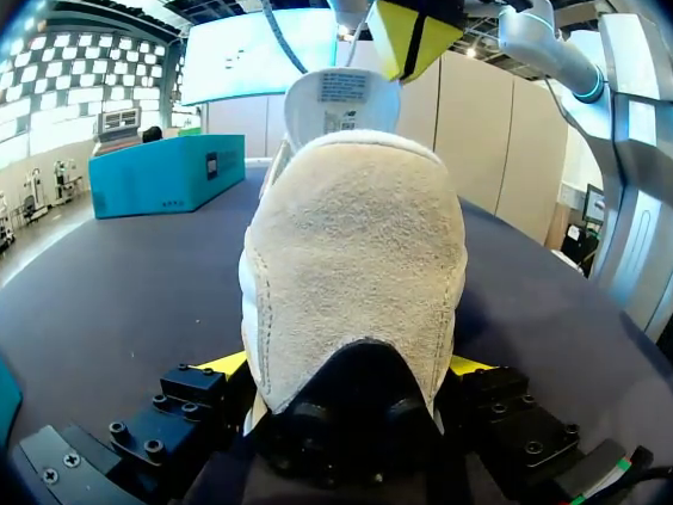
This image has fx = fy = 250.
Give me the range from the camera to the point at [159, 318]. (Unit: inches) Answer: 6.2
Give me the range from the camera to the point at [409, 128]. (Unit: inches) Answer: 76.9
Give me the range from the camera to the point at [449, 135]. (Unit: inches) Answer: 76.2
Give me the range from the camera to the point at [204, 250]. (Unit: inches) Answer: 10.6
